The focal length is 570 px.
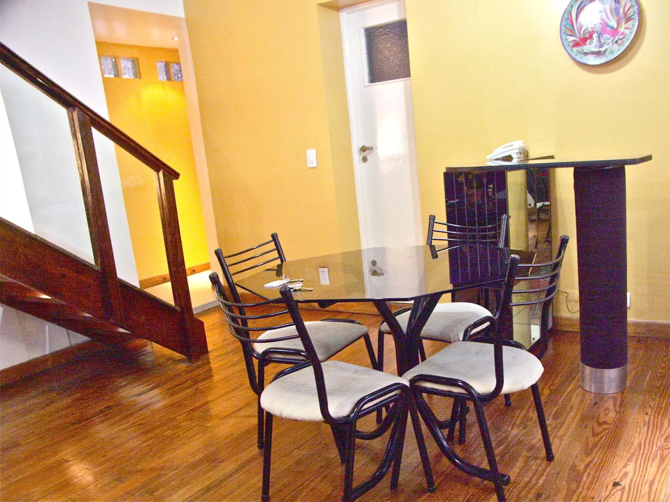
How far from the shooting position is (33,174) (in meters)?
3.08

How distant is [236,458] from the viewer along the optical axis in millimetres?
2330

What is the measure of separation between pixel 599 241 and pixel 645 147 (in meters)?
0.95

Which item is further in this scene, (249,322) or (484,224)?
(249,322)

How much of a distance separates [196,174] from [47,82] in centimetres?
259

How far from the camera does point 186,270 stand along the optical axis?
3777 mm

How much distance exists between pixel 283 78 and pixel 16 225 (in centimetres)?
220

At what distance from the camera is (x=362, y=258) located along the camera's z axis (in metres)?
2.54

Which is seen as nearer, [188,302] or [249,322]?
[188,302]

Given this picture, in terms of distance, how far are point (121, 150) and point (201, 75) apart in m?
1.66

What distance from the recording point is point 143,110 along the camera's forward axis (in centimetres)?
548

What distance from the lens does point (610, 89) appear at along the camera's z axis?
3.04 metres

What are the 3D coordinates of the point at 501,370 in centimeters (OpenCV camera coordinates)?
(52, 37, 176)

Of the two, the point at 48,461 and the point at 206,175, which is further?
the point at 206,175

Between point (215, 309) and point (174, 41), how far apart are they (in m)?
2.57

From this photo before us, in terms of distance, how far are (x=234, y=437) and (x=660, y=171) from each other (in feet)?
8.34

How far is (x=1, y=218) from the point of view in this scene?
9.34 ft

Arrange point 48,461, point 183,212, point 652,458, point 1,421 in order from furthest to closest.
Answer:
1. point 183,212
2. point 1,421
3. point 48,461
4. point 652,458

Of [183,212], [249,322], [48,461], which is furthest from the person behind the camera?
[183,212]

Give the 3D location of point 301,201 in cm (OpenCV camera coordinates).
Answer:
(-26, -38, 441)

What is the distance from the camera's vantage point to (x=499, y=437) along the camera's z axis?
2.27 m

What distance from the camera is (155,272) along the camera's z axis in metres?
3.45

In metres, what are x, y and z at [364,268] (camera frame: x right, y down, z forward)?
(0.12, 0.07, 2.30)
